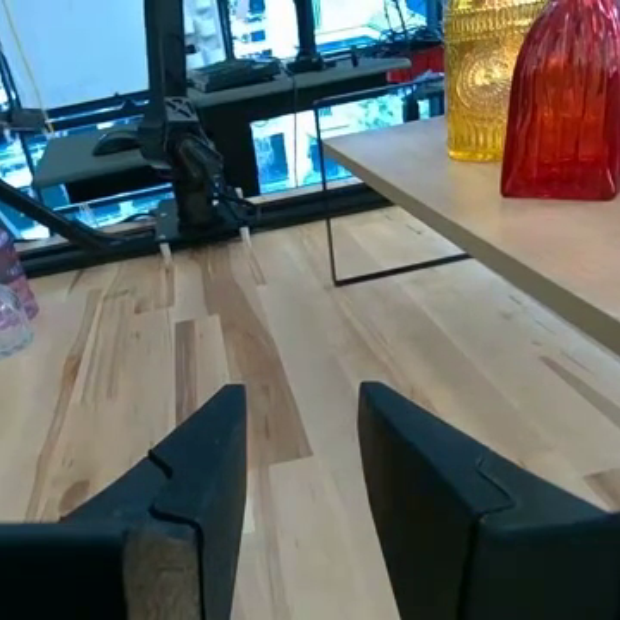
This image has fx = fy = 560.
If the red vase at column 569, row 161 were pushed sideways toward the image's middle, would it go left or right?

left

Measured horizontally, which side edge of the photo is a longer distance from the red vase: right or left?

left

